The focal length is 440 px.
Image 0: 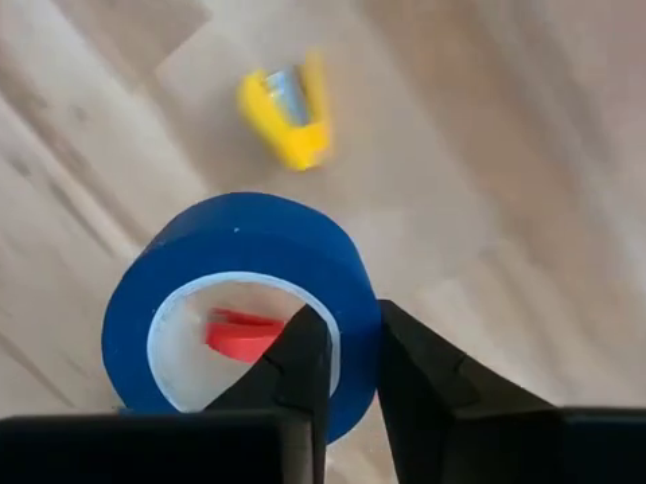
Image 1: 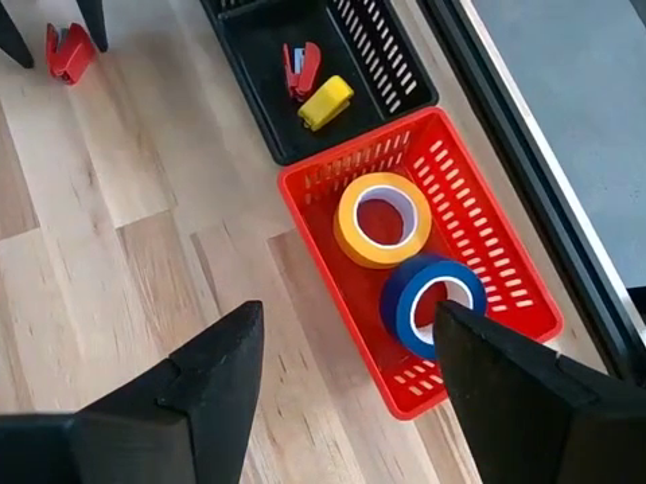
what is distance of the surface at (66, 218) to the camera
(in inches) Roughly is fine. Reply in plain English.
Measured from the camera, the surface at (66, 218) is 11 inches away.

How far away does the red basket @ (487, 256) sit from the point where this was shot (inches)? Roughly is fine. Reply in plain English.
From the viewpoint of this photo, the red basket @ (487, 256) is 11 inches away.

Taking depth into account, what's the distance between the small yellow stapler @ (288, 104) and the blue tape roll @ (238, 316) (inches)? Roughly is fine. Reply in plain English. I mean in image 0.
The small yellow stapler @ (288, 104) and the blue tape roll @ (238, 316) sit about 4 inches from each other.

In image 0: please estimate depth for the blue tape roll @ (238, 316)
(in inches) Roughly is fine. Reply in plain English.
Relative to the camera, the blue tape roll @ (238, 316) sits at a depth of 8 inches.

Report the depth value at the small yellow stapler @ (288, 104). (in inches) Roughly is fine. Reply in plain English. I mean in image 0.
Relative to the camera, the small yellow stapler @ (288, 104) sits at a depth of 6 inches.

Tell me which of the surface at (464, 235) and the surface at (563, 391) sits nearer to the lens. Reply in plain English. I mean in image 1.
Looking at the surface at (464, 235) and the surface at (563, 391), what sits nearer the lens is the surface at (563, 391).

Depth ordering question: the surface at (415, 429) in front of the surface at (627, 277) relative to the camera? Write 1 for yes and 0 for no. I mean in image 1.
1

